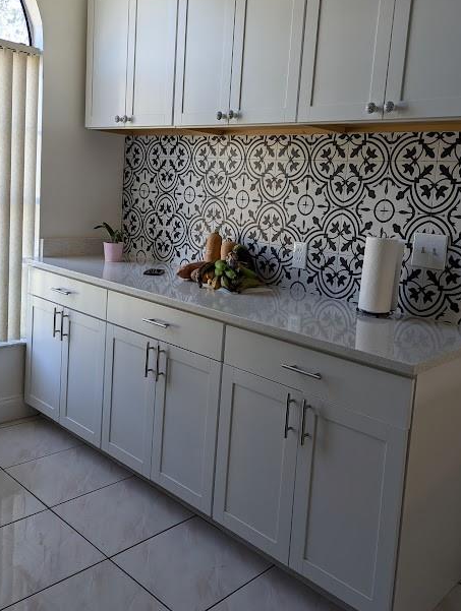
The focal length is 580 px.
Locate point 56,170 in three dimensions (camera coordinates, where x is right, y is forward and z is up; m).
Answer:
(-0.95, 3.17, 0.74)

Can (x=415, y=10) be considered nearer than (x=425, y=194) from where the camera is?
Yes

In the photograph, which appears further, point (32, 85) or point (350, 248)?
point (32, 85)

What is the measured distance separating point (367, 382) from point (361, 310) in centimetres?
51

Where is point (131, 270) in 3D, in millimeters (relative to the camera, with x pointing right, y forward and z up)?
(-491, 2913, 175)

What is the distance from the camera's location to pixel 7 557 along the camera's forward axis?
6.89ft

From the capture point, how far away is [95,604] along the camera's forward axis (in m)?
1.89

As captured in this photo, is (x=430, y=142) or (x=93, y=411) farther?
(x=93, y=411)

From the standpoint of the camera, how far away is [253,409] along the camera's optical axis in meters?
2.03

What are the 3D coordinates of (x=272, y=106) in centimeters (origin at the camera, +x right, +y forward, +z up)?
(16, 223, 78)

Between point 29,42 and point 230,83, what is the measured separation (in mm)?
1319

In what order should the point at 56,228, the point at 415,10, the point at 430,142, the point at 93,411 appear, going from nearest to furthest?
the point at 415,10
the point at 430,142
the point at 93,411
the point at 56,228

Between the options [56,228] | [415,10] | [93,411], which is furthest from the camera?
[56,228]

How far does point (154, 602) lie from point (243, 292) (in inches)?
46.1

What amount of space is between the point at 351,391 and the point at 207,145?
170cm

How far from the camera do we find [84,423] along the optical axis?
110 inches

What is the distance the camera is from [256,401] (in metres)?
2.01

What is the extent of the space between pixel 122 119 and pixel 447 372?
204 cm

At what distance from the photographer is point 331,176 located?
2406mm

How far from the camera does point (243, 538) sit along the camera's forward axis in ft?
6.94

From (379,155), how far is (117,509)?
5.79 ft

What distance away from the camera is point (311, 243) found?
98.3 inches

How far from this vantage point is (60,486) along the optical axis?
2560 millimetres
